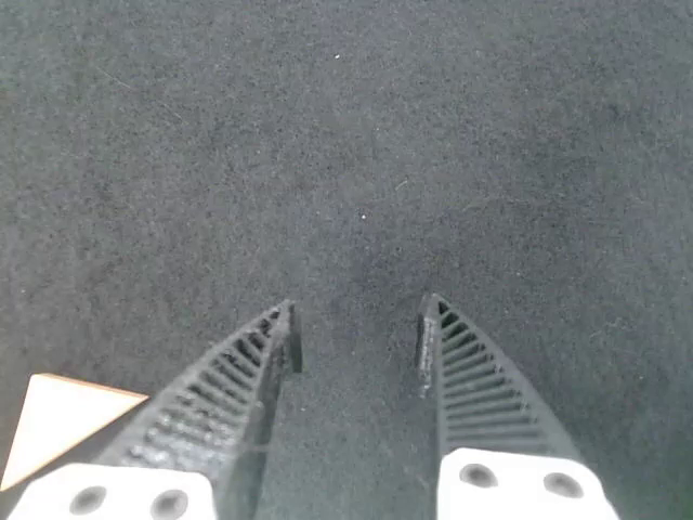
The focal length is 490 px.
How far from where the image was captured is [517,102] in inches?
7.09

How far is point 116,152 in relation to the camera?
0.180 m

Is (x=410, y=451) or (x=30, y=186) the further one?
(x=30, y=186)

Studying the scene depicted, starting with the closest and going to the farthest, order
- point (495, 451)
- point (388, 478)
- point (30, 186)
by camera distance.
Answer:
point (495, 451), point (388, 478), point (30, 186)

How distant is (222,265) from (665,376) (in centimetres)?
15.1

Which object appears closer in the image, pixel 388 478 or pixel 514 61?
pixel 388 478

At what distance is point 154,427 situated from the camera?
0.285 feet

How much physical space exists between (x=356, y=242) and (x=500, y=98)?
75mm

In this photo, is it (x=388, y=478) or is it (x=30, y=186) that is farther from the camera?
(x=30, y=186)

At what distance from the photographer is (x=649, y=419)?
15.8cm

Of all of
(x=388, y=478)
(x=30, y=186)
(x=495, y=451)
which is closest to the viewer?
(x=495, y=451)

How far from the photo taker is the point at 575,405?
15.9cm

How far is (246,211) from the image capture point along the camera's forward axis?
0.572ft

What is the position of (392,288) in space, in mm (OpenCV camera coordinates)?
(18, 12, 168)

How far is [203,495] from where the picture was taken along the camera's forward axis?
7.3 cm

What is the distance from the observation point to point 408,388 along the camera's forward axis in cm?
16.1

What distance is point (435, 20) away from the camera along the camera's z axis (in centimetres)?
18.7

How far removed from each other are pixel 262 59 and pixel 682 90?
155mm

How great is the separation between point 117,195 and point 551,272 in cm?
15.4

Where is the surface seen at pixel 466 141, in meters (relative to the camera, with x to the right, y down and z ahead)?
(0.045, -0.040, 0.178)

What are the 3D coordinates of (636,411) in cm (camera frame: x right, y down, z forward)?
(9.5, 5.1, 15.9)

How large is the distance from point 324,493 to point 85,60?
17.8 cm

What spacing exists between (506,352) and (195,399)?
0.352ft
